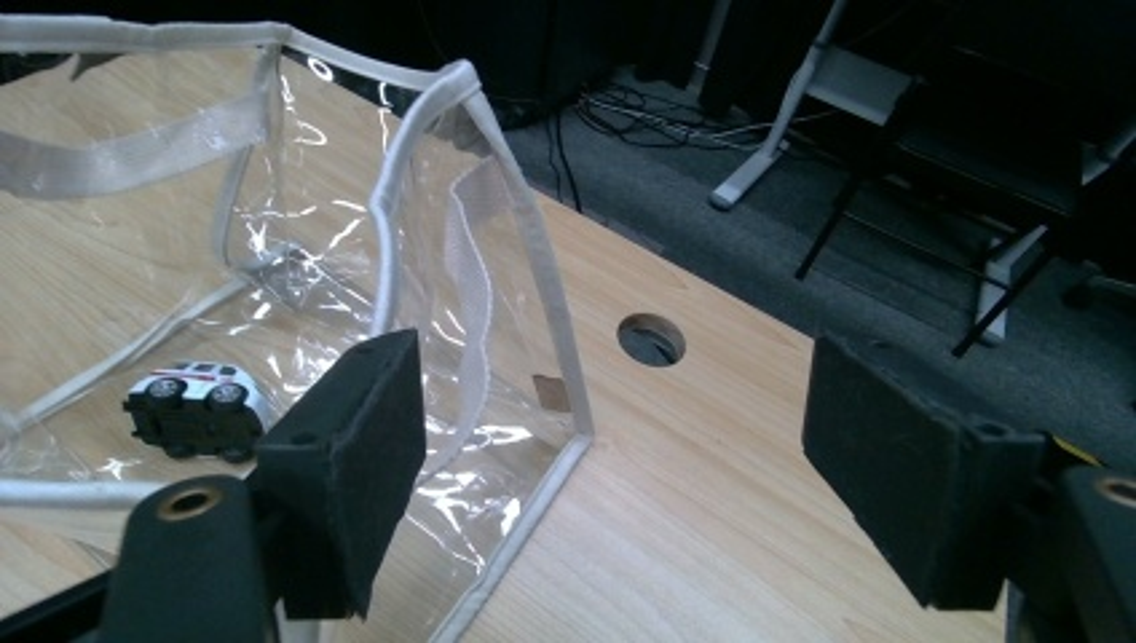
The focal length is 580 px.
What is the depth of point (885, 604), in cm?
31.0
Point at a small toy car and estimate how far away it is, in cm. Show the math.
Pixel: (194, 405)
Opposite edges: (124, 404), (265, 416)
Apparent size = √((265 - 124)² + (416 - 404)²) = 142 px
True size ≈ 6.4 cm
Depth = focal length · true size / apparent size = 580 · 6.4 / 142 = 26.1 cm
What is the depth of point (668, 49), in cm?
197.1
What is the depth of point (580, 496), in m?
0.320
